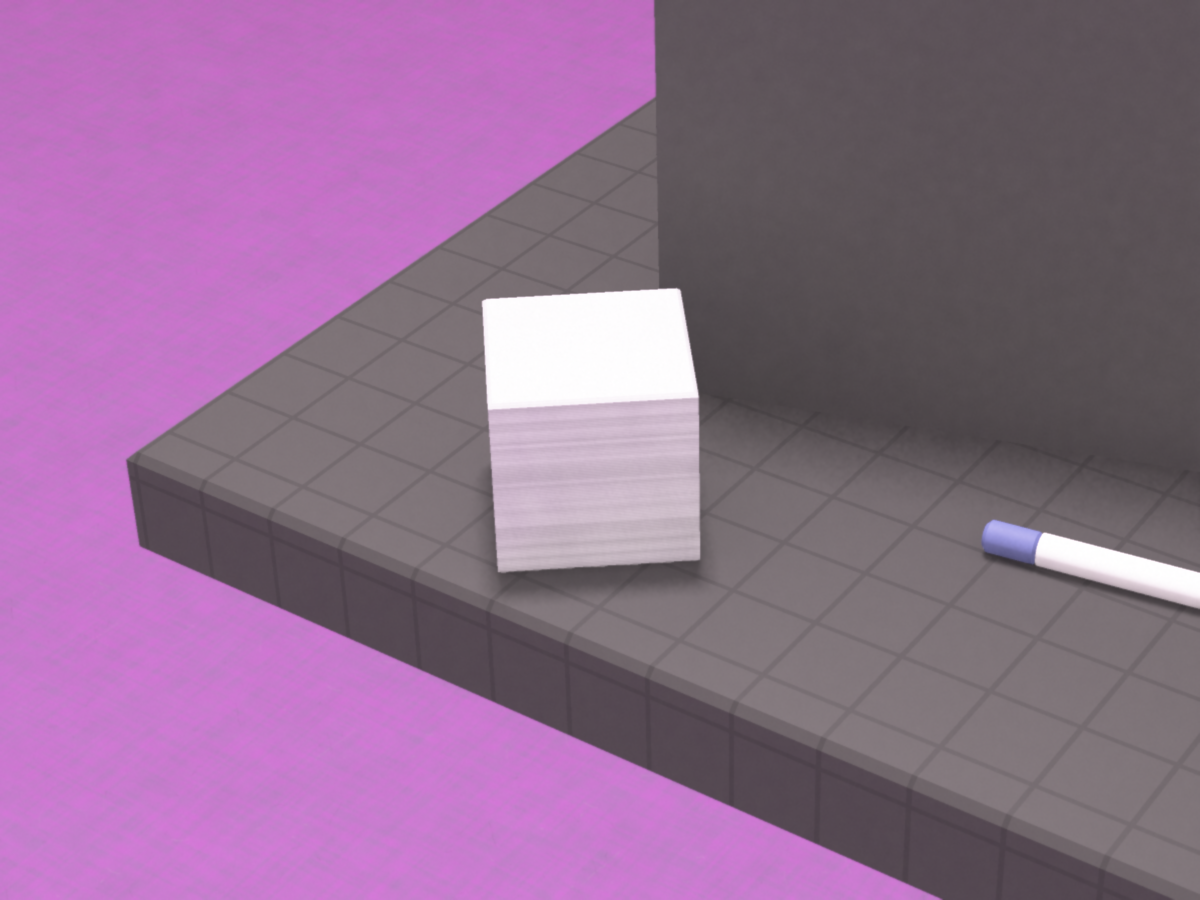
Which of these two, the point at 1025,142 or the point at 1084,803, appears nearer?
the point at 1084,803

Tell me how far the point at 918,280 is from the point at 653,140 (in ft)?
0.55

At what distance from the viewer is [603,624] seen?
0.58m

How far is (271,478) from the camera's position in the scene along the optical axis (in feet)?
2.06

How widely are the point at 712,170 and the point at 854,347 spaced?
55mm

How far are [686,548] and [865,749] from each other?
0.242 feet

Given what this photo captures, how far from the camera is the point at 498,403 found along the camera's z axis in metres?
0.57

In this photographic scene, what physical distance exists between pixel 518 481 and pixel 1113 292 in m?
0.14

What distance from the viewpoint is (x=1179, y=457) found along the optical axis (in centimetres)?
62.0

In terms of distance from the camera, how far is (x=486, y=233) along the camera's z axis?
723 millimetres

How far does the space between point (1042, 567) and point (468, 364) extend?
16.0 centimetres

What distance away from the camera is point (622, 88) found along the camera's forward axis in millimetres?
2415

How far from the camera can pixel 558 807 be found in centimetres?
161.3

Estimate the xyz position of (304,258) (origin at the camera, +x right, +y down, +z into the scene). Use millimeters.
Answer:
(-242, -157, 2175)

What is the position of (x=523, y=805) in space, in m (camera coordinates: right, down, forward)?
(-0.047, 0.217, 1.615)

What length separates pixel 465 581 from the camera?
1.945ft

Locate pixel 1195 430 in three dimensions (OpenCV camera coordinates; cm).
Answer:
(13.8, -0.5, 61.4)

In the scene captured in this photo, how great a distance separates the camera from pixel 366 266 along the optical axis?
85.10 inches

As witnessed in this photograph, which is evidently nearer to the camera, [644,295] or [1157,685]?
[1157,685]

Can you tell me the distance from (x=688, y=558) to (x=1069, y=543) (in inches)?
3.32
